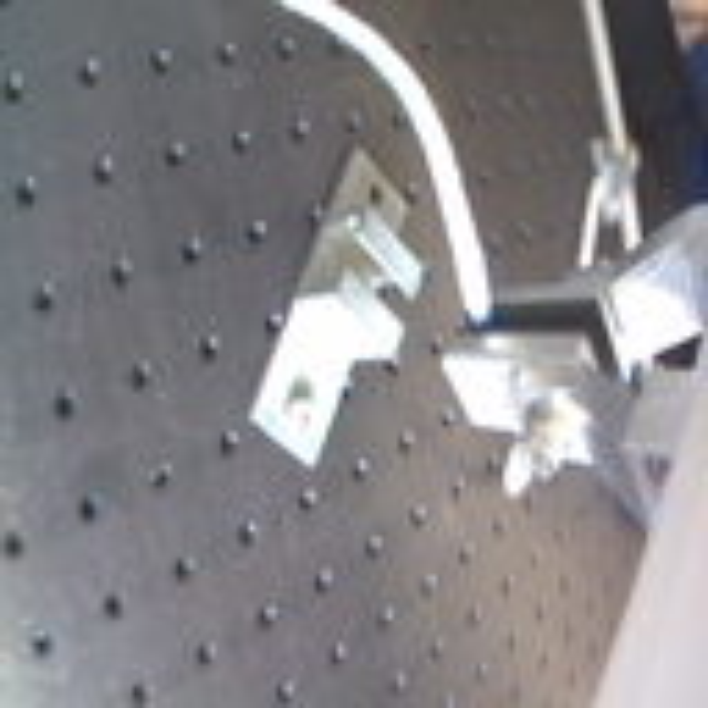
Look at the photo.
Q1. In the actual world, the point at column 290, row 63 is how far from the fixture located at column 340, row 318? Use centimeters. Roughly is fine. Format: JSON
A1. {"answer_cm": 8}

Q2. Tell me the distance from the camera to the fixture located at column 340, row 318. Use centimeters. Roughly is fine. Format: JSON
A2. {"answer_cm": 20}

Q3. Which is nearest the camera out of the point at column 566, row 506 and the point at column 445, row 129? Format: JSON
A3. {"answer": "point at column 445, row 129"}

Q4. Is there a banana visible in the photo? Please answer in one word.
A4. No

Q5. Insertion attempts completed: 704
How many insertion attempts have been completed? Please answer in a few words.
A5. 704 insertion attempts

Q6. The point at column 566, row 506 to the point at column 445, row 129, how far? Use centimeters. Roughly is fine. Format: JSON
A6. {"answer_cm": 17}

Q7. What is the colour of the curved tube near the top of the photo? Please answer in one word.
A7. White

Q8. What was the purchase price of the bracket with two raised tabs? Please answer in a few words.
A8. The photo cannot show that.

